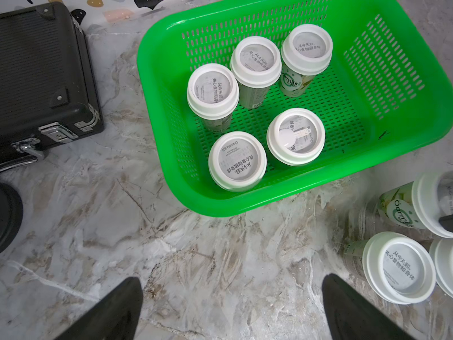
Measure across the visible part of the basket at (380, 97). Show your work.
Real size: about 36.4 cm
Edge pixels: (153, 131), (424, 41)
Size in the image = sqrt((424 - 153)^2 + (131 - 41)^2) = 286 px
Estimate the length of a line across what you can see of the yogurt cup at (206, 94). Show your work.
Real size: about 6.5 cm
Edge pixels: (187, 88), (236, 105)
Size in the image = sqrt((236 - 187)^2 + (105 - 88)^2) = 52 px
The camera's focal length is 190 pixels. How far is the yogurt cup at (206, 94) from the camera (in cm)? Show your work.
Distance = focal length * real size / size in the image = 190 * 6.5 / 52 = 23.8 cm
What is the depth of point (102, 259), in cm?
27.2
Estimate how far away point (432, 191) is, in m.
0.204
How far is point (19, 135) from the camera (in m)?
0.260
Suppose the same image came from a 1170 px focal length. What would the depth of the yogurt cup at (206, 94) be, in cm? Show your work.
Distance = focal length * real size / size in the image = 1170 * 6.5 / 52 = 146.2 cm
